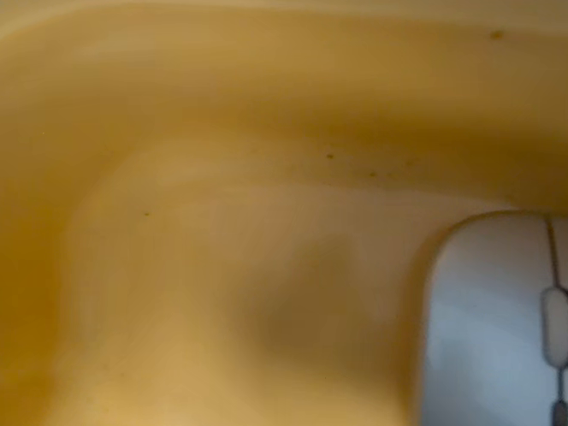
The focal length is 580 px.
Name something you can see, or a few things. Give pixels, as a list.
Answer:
- mustard-yellow plastic tub (327, 0)

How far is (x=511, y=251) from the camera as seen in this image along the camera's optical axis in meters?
0.12

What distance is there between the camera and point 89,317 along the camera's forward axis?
142mm

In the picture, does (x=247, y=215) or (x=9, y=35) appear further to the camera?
(x=247, y=215)

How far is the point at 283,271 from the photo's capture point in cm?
13.8

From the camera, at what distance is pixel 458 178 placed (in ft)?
0.44

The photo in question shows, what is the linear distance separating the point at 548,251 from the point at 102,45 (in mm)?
93

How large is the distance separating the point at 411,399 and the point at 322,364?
23 millimetres

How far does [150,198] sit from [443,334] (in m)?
0.07

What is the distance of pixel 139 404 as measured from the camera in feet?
0.46

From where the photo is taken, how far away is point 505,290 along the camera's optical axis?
0.12 meters

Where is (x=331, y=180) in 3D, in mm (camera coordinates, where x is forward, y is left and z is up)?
(138, -12, 7)

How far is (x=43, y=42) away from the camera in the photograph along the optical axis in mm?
88

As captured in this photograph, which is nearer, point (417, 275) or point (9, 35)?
point (9, 35)

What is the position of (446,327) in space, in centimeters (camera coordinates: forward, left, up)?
(11.6, -3.4, -2.2)

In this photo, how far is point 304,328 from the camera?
0.450ft
